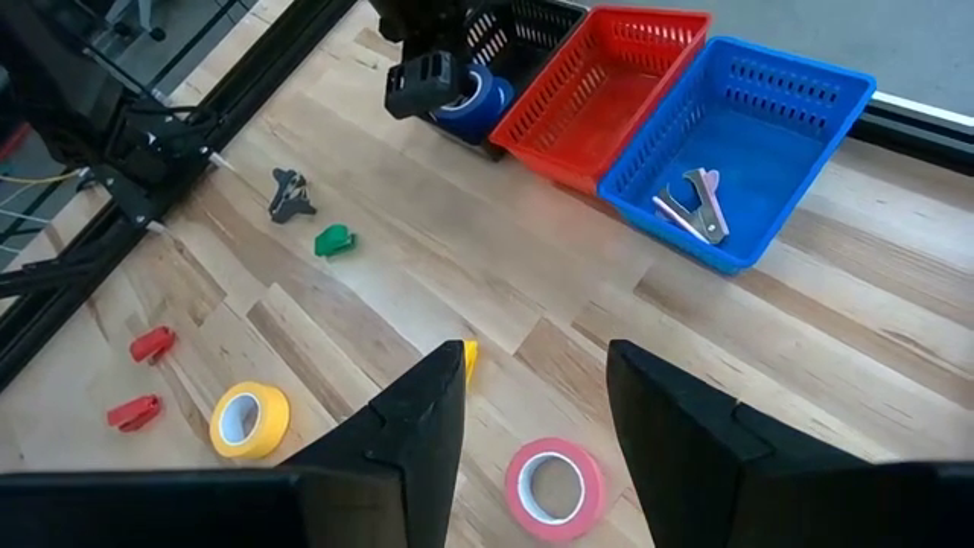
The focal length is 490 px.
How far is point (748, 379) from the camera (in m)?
0.321
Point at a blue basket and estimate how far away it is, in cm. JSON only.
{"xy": [752, 121], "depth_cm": 38.2}
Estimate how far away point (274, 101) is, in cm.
61.2
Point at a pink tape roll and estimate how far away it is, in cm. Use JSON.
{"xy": [569, 451], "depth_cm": 31.8}
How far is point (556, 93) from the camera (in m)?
0.425
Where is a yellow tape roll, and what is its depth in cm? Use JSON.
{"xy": [251, 413], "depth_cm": 43.1}
